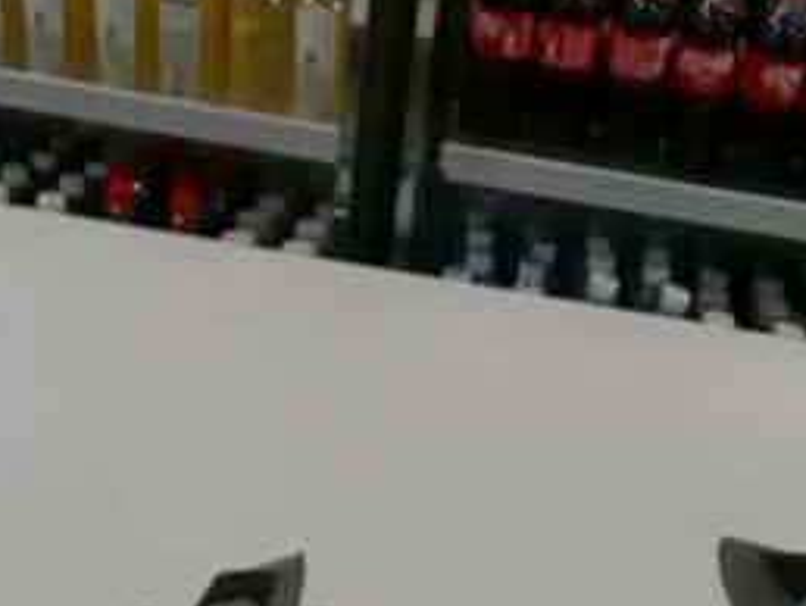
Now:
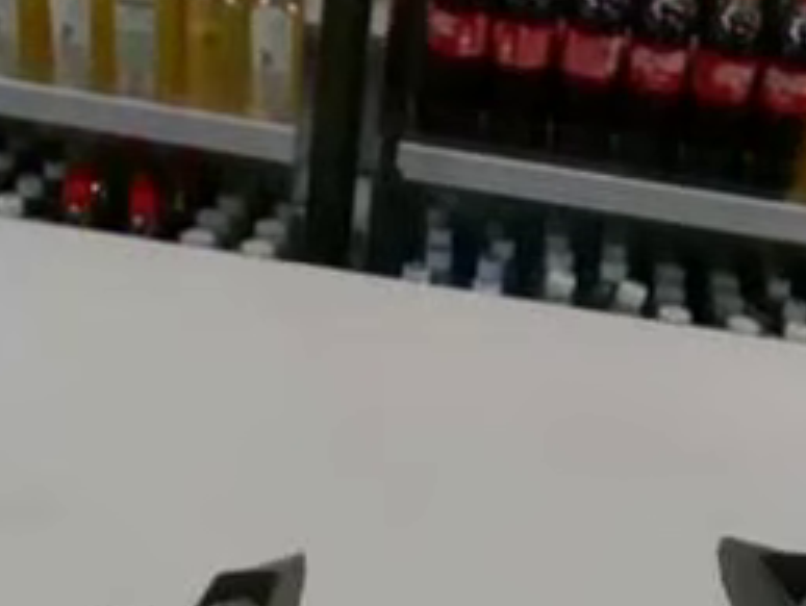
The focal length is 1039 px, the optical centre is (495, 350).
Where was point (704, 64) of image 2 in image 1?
[752, 65]
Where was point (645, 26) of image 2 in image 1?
[692, 27]
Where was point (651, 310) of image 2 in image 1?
[694, 314]
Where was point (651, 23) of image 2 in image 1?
[699, 24]
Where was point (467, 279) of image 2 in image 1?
[508, 281]
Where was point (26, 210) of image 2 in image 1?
[68, 208]
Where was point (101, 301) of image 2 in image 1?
[152, 299]
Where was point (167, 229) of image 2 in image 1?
[208, 227]
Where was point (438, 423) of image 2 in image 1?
[495, 428]
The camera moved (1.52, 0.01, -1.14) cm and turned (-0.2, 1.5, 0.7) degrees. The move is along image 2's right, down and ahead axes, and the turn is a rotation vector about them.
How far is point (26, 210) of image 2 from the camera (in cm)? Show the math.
Same point in image 1: (68, 208)
Lens distortion: small
Corrected for the turn = (68, 208) rotated by (0.2, -1.5, -0.7) degrees = (34, 208)
Disparity in x = 34 − 26 = 8 px, too small to triangulate
Depth by eye ≈ 119.3 cm
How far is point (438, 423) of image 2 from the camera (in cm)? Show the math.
Same point in image 1: (495, 428)
Lens distortion: small
Corrected for the turn = (495, 428) rotated by (0.2, -1.5, -0.7) degrees = (469, 425)
Disparity in x = 469 − 438 = 31 px
Pixels from centre = 469 − 495 = -26 px
Depth = (focal length × move right − pixels from centre × move ahead) ÷ disparity = (1039 × 1.52 − (-26) × (-1.14)) ÷ 31 = (1579.28 − 29.64) ÷ 31 = 1549.64 ÷ 31 = 50.0 cm
